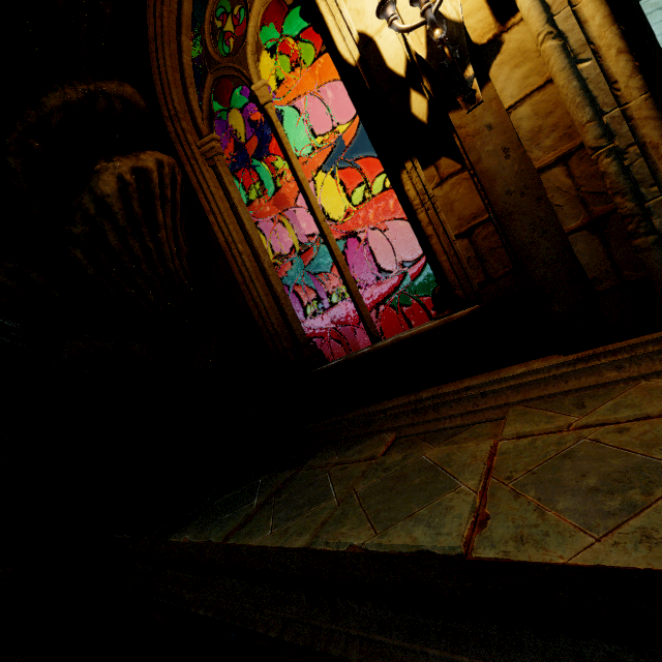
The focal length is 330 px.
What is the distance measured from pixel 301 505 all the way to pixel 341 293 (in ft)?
16.2

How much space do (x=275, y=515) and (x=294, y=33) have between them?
2131cm

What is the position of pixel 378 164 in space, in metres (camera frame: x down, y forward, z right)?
(-5.38, 10.72, 1.52)

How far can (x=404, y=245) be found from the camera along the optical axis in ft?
31.0

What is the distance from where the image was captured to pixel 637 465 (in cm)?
120

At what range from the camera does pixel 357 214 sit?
6848 millimetres

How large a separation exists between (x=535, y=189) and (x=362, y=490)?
1971 mm

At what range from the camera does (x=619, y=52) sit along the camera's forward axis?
157cm

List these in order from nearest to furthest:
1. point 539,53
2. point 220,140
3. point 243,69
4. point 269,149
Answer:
point 539,53 < point 243,69 < point 220,140 < point 269,149

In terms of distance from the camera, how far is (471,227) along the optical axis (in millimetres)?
2191

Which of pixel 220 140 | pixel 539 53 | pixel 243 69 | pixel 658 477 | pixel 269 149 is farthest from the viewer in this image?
pixel 269 149

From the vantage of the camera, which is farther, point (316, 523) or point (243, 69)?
point (243, 69)

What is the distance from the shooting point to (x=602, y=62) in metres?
1.63

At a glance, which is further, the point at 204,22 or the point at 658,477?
the point at 204,22

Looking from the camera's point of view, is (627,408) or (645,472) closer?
(645,472)

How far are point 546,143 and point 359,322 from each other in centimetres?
483

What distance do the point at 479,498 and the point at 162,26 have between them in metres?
4.83

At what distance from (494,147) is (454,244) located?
60 centimetres

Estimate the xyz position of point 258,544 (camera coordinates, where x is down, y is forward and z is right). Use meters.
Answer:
(1.22, 1.88, -0.42)

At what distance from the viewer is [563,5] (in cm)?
162

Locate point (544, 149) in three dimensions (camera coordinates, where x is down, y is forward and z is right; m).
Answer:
(-0.99, 1.81, 1.17)

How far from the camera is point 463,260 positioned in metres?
2.26

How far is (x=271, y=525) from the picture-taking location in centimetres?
203
